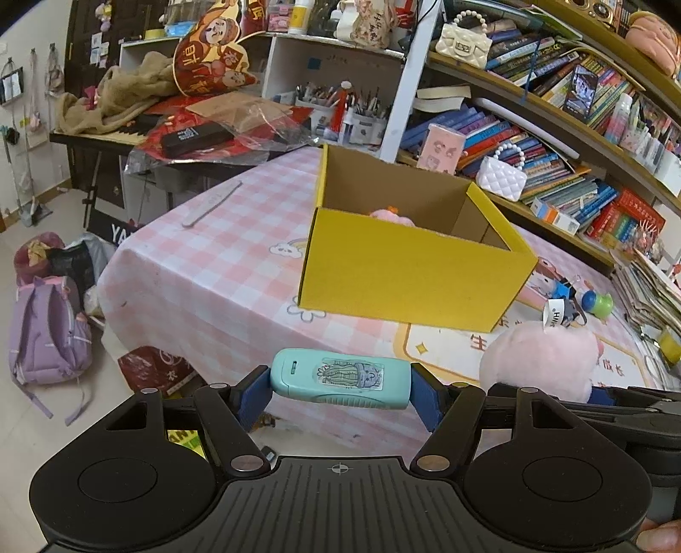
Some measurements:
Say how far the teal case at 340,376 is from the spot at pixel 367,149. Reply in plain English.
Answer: About 0.848 m, straight-line.
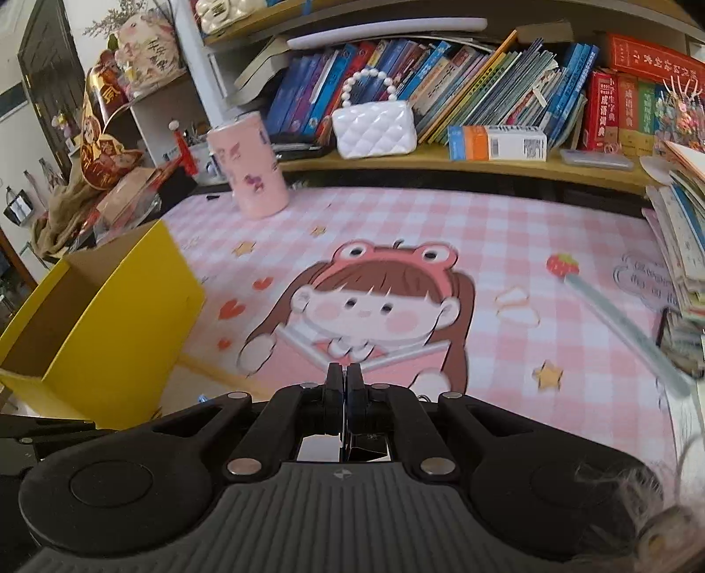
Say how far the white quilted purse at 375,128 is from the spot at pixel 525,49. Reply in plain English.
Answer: About 0.276 m, straight-line.
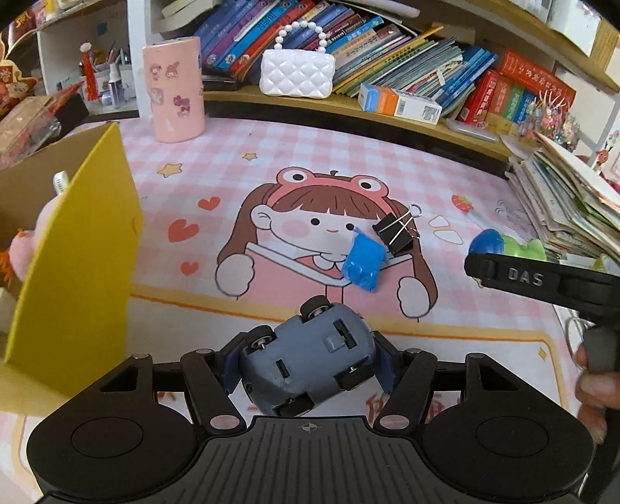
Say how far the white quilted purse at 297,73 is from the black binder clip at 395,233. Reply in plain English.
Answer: About 0.329 m, straight-line.
